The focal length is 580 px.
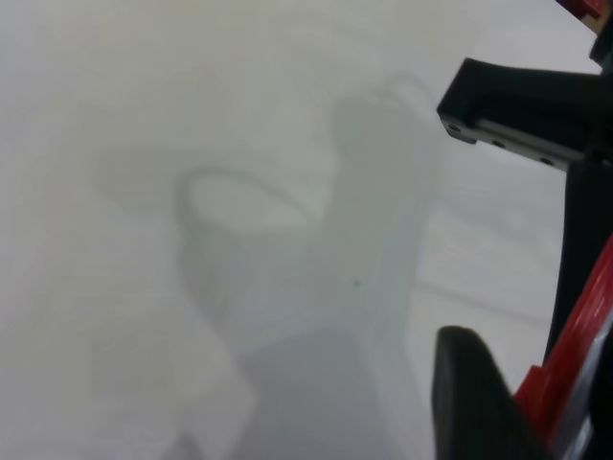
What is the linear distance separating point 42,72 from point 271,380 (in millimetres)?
179

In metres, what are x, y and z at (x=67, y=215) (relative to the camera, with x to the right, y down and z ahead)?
(-0.104, -0.009, 0.250)

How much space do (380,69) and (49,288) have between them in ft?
0.827

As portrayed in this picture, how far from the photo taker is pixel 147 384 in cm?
22.9

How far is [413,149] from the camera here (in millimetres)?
361

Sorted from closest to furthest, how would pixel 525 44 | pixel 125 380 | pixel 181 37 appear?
pixel 125 380
pixel 181 37
pixel 525 44

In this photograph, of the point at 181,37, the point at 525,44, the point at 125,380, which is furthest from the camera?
the point at 525,44

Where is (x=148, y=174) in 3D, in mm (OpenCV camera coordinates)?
(-75, -29, 271)

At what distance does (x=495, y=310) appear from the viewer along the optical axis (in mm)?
323

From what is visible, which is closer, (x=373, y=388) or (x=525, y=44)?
(x=373, y=388)

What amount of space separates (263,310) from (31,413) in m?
0.099

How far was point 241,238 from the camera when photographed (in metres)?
0.276

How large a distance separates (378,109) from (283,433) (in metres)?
0.210

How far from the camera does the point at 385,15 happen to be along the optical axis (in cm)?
42.0

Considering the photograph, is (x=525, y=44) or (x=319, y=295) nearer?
(x=319, y=295)

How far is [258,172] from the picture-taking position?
299mm

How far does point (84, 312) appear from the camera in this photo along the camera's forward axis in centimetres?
23.2

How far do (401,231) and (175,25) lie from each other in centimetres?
16.7

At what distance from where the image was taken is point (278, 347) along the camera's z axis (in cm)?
25.7

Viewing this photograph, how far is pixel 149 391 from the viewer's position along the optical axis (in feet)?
0.750

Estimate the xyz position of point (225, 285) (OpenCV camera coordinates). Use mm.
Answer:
(-39, 21, 261)

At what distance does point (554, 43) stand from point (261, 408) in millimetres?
416

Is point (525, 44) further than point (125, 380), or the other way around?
point (525, 44)
